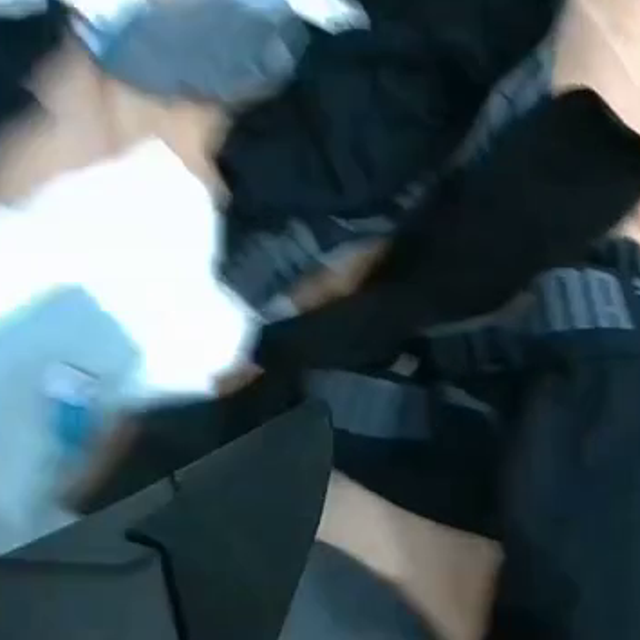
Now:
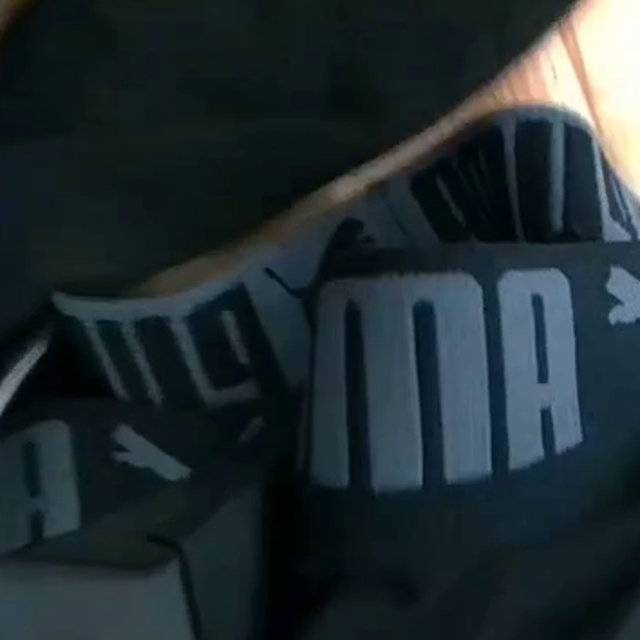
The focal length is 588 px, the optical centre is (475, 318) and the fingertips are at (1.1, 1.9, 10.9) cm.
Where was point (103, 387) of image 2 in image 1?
[441, 371]
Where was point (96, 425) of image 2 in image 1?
[439, 387]
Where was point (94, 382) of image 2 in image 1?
[439, 373]
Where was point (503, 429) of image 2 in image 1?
[595, 316]
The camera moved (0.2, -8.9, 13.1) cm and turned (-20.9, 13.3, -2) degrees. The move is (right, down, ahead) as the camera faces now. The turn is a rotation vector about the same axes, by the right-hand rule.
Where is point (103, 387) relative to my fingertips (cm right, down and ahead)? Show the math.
Match in image 1: (441, 371)
Lens distortion: small
Without the rotation = (441, 371) rotated by (20.9, -13.3, 2) degrees = (296, 145)
Disparity in y = 145 − 387 = -242 px
Pixels from centre = 145 − 318 = -173 px
Depth = (focal length × move down − pixels from centre × move ahead) ÷ disparity = (588 × (-8.9) − (-173) × 13.1) ÷ (-242) = (-5233.2 − (-2266.3)) ÷ (-242) = -2966.9 ÷ (-242) = 12.3 cm
Right of the camera = (x − centre x) × depth ÷ focal length = (103 − 475) × 12.3 ÷ 588 = -7.8 cm
Down from the camera = (y − centre y) × depth ÷ focal length = (387 − 318) × 12.3 ÷ 588 = 1.4 cm
From the fingertips = (right, down, depth) − fingertips = (-7.8, 1.4, 12.3) − (1.1, 1.9, 10.9) = (-8.9, -0.5, 1.4) cm
Would closing now pinch that exact spot? no
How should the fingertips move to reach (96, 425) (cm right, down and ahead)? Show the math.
Match in image 1: (439, 387)
Lens distortion: small
Without the rotation = (439, 387) rotated by (20.9, -13.3, 2) degrees = (294, 162)
Disparity in y = 162 − 425 = -263 px
Pixels from centre = 162 − 318 = -156 px
Depth = (focal length × move down − pixels from centre × move ahead) ÷ disparity = (588 × (-8.9) − (-156) × 13.1) ÷ (-263) = (-5233.2 − (-2043.6)) ÷ (-263) = -3189.6 ÷ (-263) = 12.1 cm
Right of the camera = (x − centre x) × depth ÷ focal length = (96 − 475) × 12.1 ÷ 588 = -7.8 cm
Down from the camera = (y − centre y) × depth ÷ focal length = (425 − 318) × 12.1 ÷ 588 = 2.2 cm
From the fingertips = (right, down, depth) − fingertips = (-7.8, 2.2, 12.1) − (1.1, 1.9, 10.9) = (-8.9, 0.3, 1.2) cm
Would closing now pinch that exact spot? no
